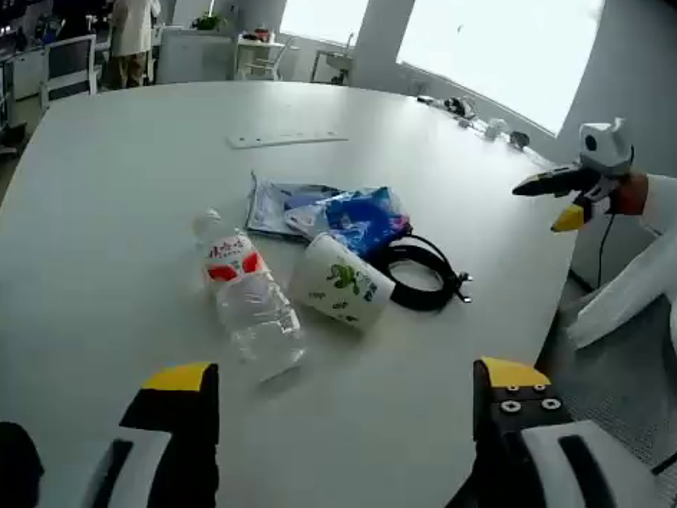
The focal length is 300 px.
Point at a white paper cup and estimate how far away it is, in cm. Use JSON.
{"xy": [332, 281], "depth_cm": 25.0}
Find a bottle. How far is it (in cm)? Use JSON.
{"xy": [258, 317], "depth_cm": 21.2}
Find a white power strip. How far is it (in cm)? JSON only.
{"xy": [248, 141], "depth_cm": 55.3}
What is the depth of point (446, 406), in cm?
22.6
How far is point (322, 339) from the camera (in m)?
0.258
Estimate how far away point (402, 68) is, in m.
2.697
